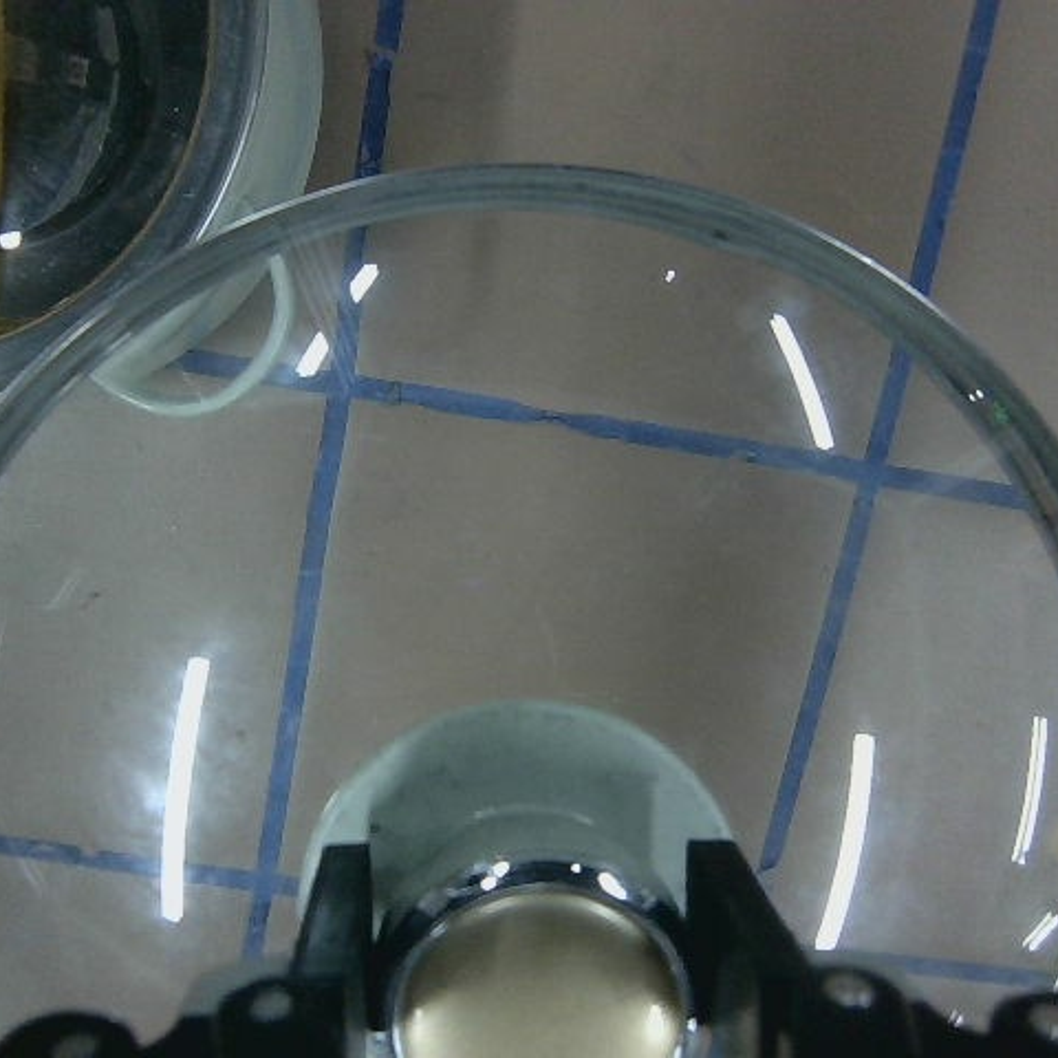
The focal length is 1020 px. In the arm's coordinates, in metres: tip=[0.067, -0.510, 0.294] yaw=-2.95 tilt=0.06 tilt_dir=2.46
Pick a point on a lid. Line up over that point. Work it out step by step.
Lid: pixel (547, 435)
Going straight down, the gripper lands at: (528, 901)
Error right in the picture ≈ 0.040 m
Error up in the picture ≈ 0.056 m
Picture right, in the arm's axes = (cos(yaw), sin(yaw)) = (cos(-2.95), sin(-2.95)) = (-0.982, -0.190)
Picture up, in the arm's axes = (-sin(yaw), cos(yaw)) = (0.190, -0.982)
Move = error right × picture right + error up × picture up = 0.040 × (-0.982, -0.190) + 0.056 × (0.190, -0.982) = (-0.029, -0.063) m
Target = tip + move = (0.067, -0.510) + (-0.029, -0.063) = (0.038, -0.573) m
Distance to move = √((-0.029)² + (-0.063)²) = 0.069 m
Lined up before moving (within 0.02 m)? 0.069 ≥ 0.02, so no
